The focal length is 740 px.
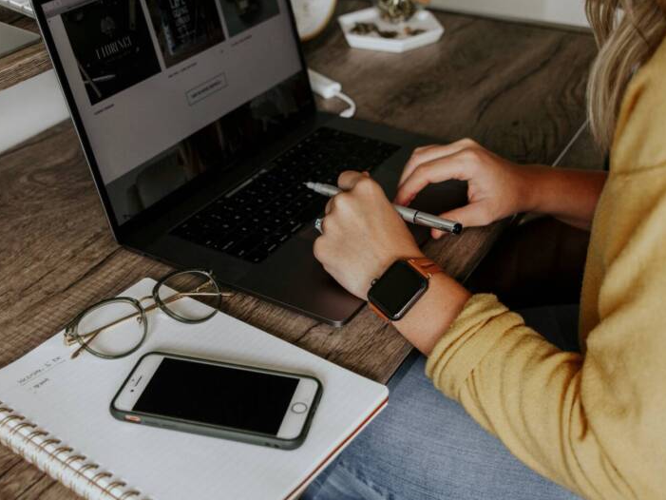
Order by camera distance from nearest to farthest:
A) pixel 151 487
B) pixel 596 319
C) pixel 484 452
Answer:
pixel 151 487, pixel 596 319, pixel 484 452

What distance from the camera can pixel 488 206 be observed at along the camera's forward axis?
0.90m

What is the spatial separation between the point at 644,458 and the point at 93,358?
0.49 m

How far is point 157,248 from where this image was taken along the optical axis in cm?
88

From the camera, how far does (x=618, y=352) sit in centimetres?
57

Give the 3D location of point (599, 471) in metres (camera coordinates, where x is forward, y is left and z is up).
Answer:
(0.60, -0.21, -0.18)

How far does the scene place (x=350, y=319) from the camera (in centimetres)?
77

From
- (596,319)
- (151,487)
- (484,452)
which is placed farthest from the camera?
(484,452)

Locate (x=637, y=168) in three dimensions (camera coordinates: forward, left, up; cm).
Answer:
(55, -22, 6)

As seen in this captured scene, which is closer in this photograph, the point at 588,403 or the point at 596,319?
the point at 588,403

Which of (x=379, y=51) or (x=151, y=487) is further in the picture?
(x=379, y=51)

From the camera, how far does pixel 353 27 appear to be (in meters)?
1.45

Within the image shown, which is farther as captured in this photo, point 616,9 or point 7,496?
point 616,9

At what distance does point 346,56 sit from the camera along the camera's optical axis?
1380 mm

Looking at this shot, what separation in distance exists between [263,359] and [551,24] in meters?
1.04

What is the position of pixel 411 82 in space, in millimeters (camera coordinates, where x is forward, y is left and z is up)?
(1271, -135, 288)

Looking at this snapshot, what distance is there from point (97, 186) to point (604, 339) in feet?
1.88

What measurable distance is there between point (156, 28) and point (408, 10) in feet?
2.22

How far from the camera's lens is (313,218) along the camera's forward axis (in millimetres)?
911

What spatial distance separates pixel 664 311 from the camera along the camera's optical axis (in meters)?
0.53

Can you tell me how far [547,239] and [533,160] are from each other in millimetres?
245

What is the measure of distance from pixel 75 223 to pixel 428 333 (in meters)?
0.50

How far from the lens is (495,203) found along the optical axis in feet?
2.97
